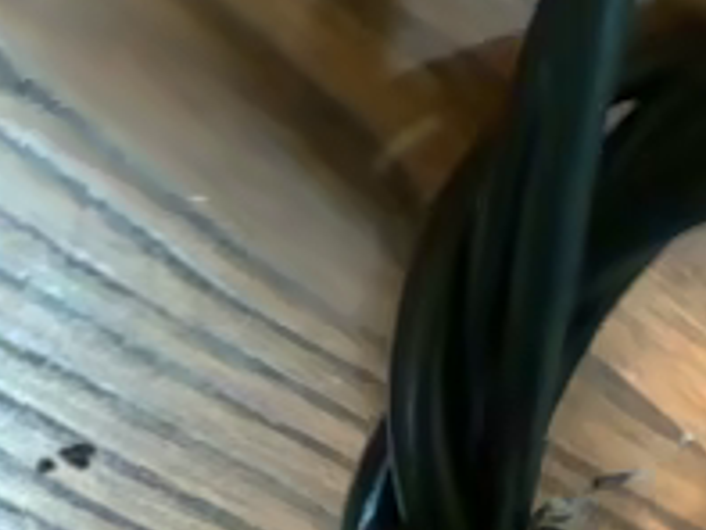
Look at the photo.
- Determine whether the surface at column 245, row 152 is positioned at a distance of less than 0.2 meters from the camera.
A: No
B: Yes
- B
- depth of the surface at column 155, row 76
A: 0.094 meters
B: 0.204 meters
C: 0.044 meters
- A
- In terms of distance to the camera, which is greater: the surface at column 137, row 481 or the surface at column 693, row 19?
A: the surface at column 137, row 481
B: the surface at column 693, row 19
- A
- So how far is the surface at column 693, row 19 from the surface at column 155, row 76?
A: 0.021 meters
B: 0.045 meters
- B
